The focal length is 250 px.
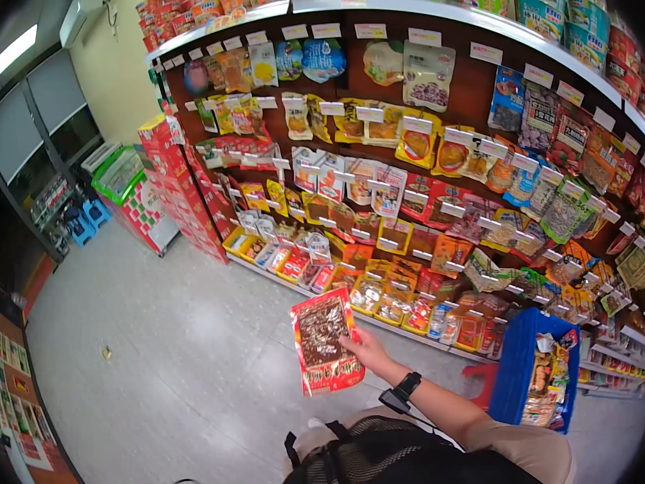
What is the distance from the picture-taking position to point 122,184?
189.3 cm

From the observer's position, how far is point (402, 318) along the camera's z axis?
1.443m

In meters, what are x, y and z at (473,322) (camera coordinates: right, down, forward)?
(0.976, 0.509, 1.331)

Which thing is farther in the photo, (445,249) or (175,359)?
(175,359)

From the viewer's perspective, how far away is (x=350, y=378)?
0.503 meters

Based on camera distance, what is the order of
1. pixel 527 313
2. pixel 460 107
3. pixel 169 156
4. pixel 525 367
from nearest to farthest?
pixel 460 107 < pixel 525 367 < pixel 527 313 < pixel 169 156

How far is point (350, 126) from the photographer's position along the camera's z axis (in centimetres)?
90.1

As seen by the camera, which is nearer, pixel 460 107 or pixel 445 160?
pixel 460 107

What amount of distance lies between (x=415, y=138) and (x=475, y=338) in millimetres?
1286

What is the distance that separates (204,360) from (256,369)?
16.72 inches

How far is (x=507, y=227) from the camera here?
853mm

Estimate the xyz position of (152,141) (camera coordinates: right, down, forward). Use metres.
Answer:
(-0.972, -0.585, 1.098)

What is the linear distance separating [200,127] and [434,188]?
1.401 metres

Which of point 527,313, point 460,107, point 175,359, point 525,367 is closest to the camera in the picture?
point 460,107

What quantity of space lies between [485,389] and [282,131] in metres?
1.882

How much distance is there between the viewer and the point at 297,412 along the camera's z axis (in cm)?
127.9

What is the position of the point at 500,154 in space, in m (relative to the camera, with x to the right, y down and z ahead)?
(0.495, -0.246, 0.529)

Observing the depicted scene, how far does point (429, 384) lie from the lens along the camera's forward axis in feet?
1.372

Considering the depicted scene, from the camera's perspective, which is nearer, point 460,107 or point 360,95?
point 460,107

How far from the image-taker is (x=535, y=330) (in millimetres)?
758

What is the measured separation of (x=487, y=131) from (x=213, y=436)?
2197 millimetres

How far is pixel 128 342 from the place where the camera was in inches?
63.19

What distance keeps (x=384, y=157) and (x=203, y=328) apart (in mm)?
1737
